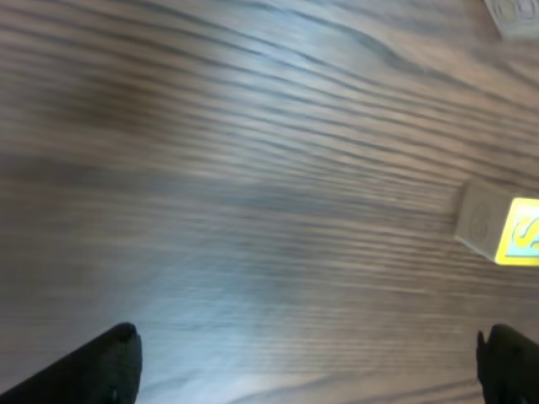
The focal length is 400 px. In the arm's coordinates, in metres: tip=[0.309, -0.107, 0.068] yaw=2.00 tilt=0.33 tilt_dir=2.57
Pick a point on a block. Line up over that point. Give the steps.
Block: at (508, 226)
Going straight down, the gripper lands at: (254, 234)
Gap right in the image ≈ 0.100 m
Gap up in the image ≈ 0.006 m
Image right, in the arm's axes = (cos(yaw), sin(yaw)) = (cos(2.00), sin(2.00)) = (-0.416, 0.909)
Image up, in the arm's axes = (-sin(yaw), cos(yaw)) = (-0.909, -0.416)
Move = gap right · image right + gap up · image up = 0.100 · (-0.416, 0.909) + 0.006 · (-0.909, -0.416) = (-0.047, 0.088) m
New position = tip + move = (0.309, -0.107) + (-0.047, 0.088) = (0.262, -0.019) m
Distance to move = √((-0.047)² + 0.088²) = 0.100 m
Lined up before the move (within 0.02 m)? 0.100 ≥ 0.02, so no
